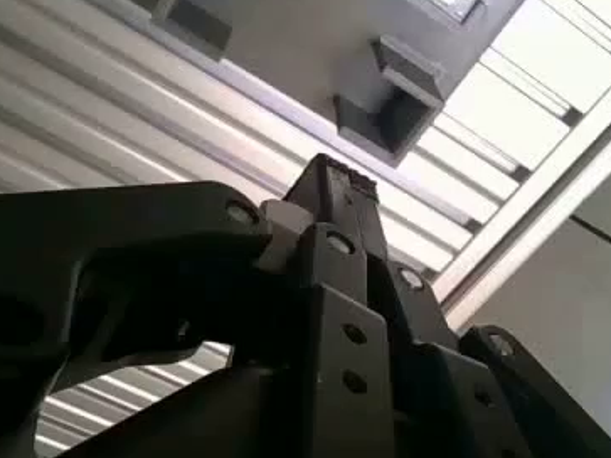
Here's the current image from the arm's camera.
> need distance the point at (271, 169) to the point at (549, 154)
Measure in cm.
14.9 centimeters
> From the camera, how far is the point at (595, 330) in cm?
149.4 centimeters
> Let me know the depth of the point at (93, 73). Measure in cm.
32.8 centimeters
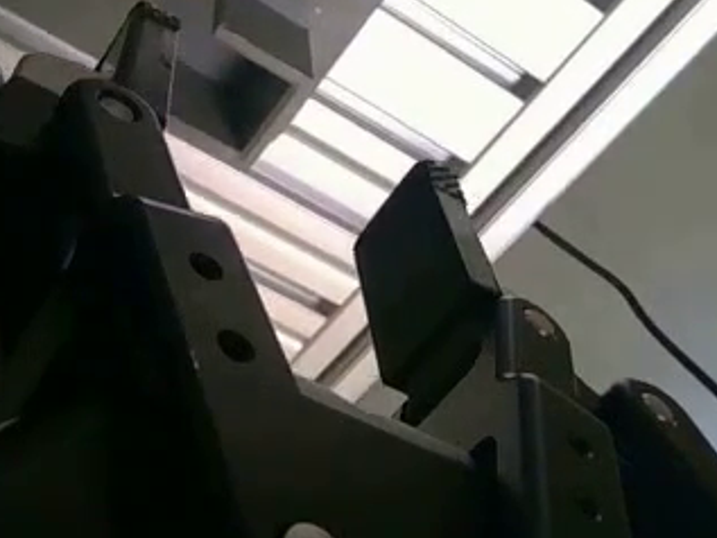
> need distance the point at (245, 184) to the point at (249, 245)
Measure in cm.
2.8 centimeters
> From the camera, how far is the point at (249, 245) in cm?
34.3 centimeters
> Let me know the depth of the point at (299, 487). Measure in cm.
7.1 centimeters
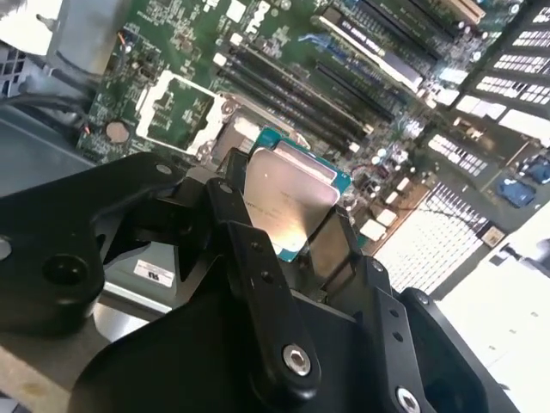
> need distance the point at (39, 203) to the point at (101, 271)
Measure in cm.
2.2 centimeters
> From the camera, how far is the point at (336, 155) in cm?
34.1 centimeters
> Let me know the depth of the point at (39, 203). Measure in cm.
7.1 centimeters
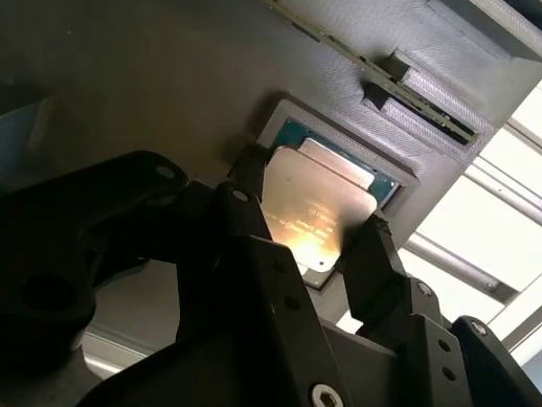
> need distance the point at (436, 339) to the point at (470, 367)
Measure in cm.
2.1 centimeters
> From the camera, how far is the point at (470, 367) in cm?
10.0 centimeters
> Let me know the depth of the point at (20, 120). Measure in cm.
13.9 centimeters
